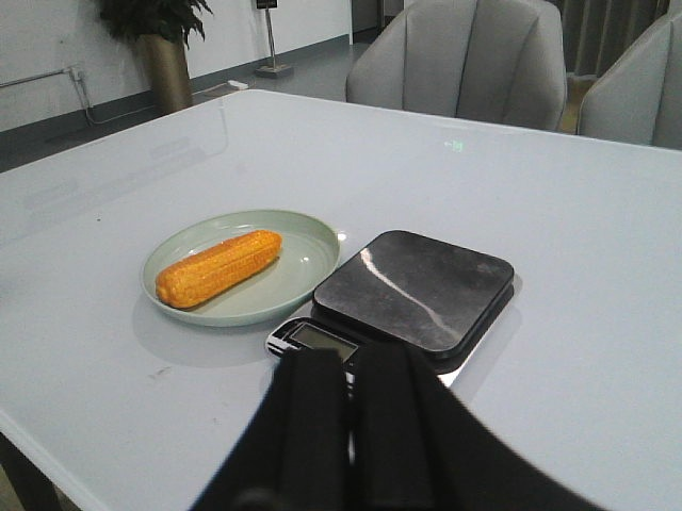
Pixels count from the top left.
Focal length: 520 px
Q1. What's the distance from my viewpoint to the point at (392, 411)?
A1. around 8.5 cm

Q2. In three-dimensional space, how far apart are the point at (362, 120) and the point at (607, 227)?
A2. around 49.8 cm

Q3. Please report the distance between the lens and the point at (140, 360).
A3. around 44.7 cm

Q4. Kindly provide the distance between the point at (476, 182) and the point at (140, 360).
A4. around 47.3 cm

